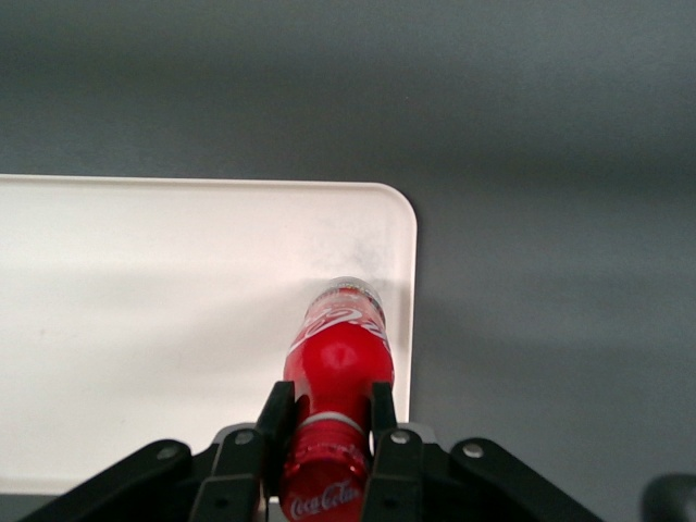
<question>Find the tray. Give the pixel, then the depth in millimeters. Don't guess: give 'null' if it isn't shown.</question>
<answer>(163, 326), 344 mm</answer>
